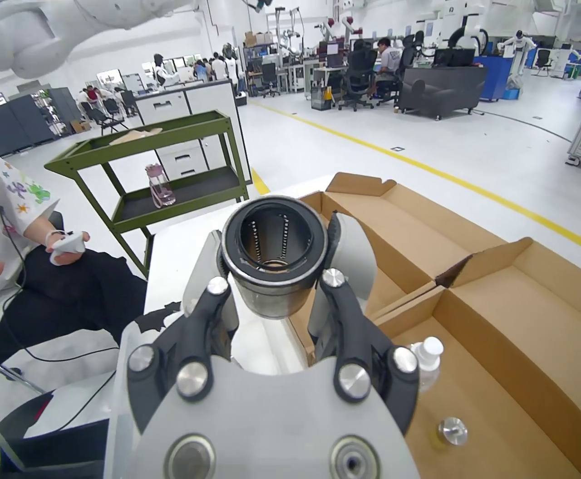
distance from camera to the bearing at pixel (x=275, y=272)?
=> approx. 3.9 inches
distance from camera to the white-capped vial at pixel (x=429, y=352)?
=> approx. 6.7 inches
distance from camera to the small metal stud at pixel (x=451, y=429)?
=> approx. 7.9 inches
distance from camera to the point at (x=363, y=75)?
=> approx. 142.3 inches
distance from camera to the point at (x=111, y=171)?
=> approx. 47.8 inches
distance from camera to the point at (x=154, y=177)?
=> approx. 45.2 inches
